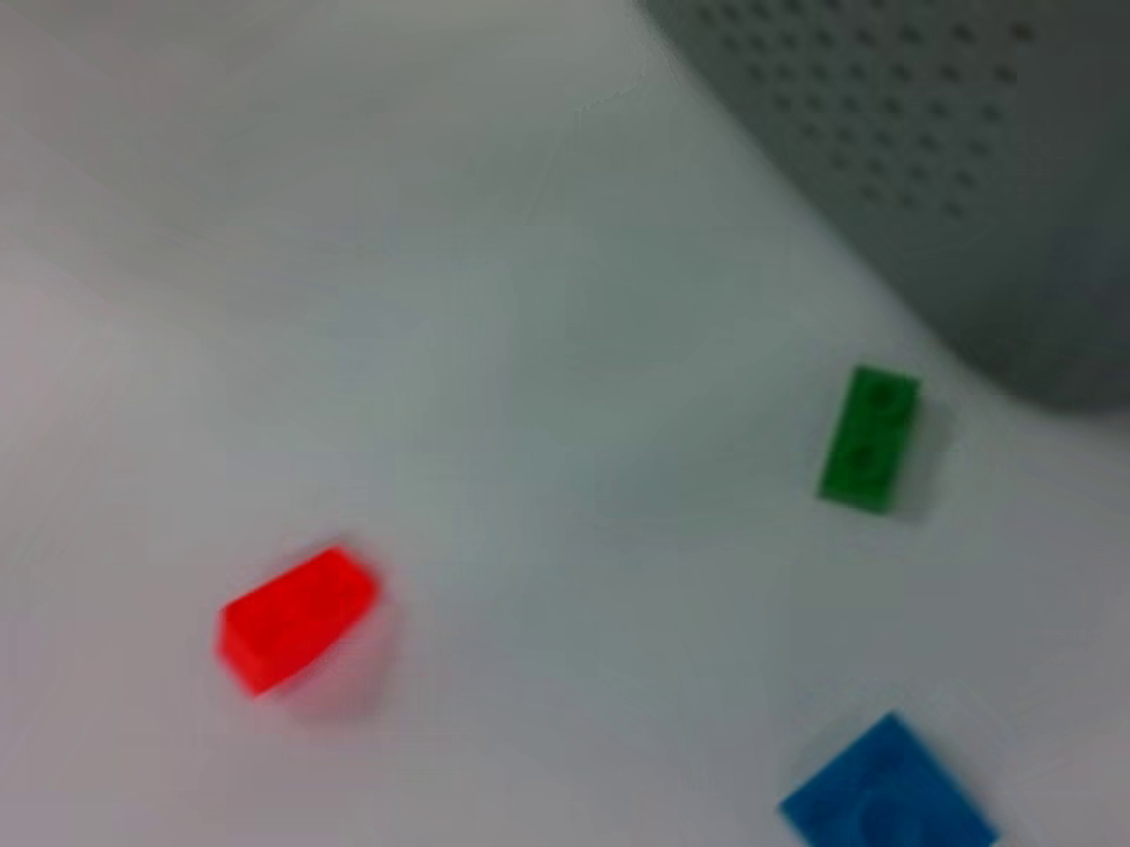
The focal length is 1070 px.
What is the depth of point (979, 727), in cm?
23.3
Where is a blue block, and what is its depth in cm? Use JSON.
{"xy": [885, 794], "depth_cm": 22.9}
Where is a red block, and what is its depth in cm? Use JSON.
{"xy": [279, 625], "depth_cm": 24.2}
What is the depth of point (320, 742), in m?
0.249
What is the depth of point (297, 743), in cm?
24.9
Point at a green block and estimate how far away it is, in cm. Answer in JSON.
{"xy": [880, 406], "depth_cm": 25.3}
